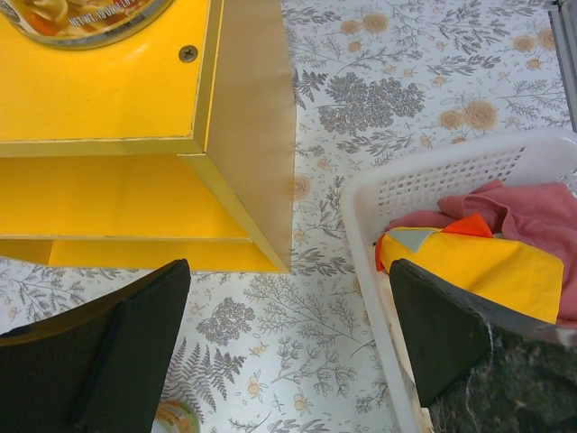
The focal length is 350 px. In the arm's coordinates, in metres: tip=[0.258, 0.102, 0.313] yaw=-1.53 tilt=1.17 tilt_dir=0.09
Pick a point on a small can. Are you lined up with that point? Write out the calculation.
Small can: pixel (78, 24)
Where the gripper would land if it went straight down: (319, 307)
Gap right in the image ~ -0.074 m
Gap up in the image ~ 0.083 m
Image right, in the arm's axes = (cos(yaw), sin(yaw)) = (cos(-1.53), sin(-1.53)) = (0.041, -0.999)
Image up, in the arm's axes = (-sin(yaw), cos(yaw)) = (0.999, 0.041)
Move = gap right * image right + gap up * image up = -0.074 * (0.041, -0.999) + 0.083 * (0.999, 0.041) = (0.080, 0.077) m
Goal = tip + move = (0.258, 0.102) + (0.080, 0.077) = (0.338, 0.179) m
Distance to move = sqrt(0.080**2 + 0.077**2) = 0.111 m
Lined up (within 0.02 m)? 0.111 >= 0.02, so no
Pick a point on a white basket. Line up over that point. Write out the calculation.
White basket: pixel (411, 182)
Where the gripper would land if it went straight down: (319, 307)
Gap right in the image ~ 0.108 m
Gap up in the image ~ 0.131 m
Image right, in the arm's axes = (cos(yaw), sin(yaw)) = (cos(-1.53), sin(-1.53)) = (0.041, -0.999)
Image up, in the arm's axes = (-sin(yaw), cos(yaw)) = (0.999, 0.041)
Move = gap right * image right + gap up * image up = 0.108 * (0.041, -0.999) + 0.131 * (0.999, 0.041) = (0.135, -0.103) m
Goal = tip + move = (0.258, 0.102) + (0.135, -0.103) = (0.393, -0.001) m
Distance to move = sqrt(0.135**2 + (-0.103)**2) = 0.170 m
Lined up before the move (within 0.02 m)? 0.170 >= 0.02, so no
